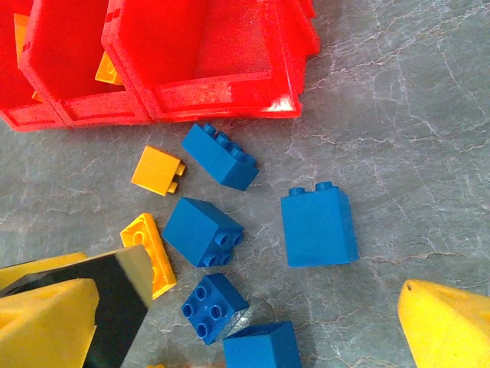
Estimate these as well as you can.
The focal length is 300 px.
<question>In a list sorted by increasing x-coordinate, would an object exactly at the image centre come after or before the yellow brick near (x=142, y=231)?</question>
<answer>after</answer>
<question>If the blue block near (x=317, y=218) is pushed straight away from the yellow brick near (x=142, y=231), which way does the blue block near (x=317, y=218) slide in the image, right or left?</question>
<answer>right</answer>
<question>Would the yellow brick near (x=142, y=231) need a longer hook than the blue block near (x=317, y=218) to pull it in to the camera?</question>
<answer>yes</answer>
